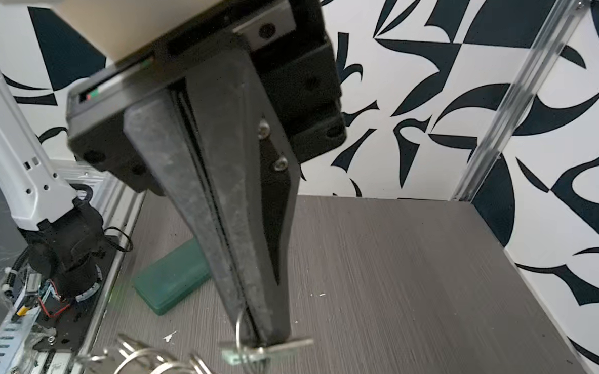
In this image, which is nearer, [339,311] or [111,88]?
[111,88]

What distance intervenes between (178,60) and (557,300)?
73.3cm

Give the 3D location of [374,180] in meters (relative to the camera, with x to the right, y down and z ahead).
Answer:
(0.171, -0.009, 0.838)

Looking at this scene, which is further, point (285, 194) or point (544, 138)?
point (544, 138)

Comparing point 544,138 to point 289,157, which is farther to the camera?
point 544,138

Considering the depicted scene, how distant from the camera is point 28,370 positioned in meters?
0.378

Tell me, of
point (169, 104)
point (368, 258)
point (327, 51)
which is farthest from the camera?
point (368, 258)

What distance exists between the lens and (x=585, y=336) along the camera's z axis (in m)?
0.573

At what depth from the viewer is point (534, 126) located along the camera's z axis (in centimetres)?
71.3

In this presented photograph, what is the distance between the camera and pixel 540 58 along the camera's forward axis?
688 millimetres

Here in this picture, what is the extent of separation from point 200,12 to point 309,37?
4.0cm

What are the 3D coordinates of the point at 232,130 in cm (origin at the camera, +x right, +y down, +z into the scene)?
(-2.1, -1.5, 10.3)

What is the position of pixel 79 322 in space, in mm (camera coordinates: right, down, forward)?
(-309, 178, 432)

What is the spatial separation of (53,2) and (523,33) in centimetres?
78.6

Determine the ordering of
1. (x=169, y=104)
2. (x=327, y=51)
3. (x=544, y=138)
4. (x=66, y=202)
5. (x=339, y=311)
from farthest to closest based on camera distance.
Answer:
(x=544, y=138)
(x=339, y=311)
(x=66, y=202)
(x=327, y=51)
(x=169, y=104)

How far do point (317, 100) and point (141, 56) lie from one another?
6.9 centimetres

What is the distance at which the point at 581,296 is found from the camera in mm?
589

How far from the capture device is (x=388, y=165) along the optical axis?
818 mm

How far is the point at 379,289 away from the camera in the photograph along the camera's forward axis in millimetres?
579

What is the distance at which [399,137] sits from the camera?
781 millimetres

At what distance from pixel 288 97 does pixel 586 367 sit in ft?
2.221

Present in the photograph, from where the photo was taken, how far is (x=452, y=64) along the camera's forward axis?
70.2 centimetres

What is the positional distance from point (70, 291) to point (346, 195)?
24.11 inches
